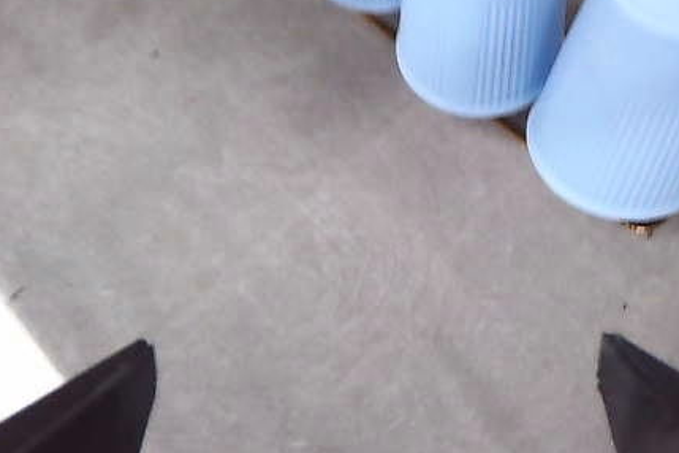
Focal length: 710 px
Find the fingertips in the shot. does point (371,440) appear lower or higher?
Point (371,440) is lower in the shot.
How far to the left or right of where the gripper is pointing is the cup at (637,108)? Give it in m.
I'd say 0.092 m right.
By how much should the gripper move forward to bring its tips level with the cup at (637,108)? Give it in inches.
About 5.6 in along the axis.
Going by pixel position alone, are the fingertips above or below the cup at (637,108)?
The fingertips appear below the cup at (637,108) in the photo.
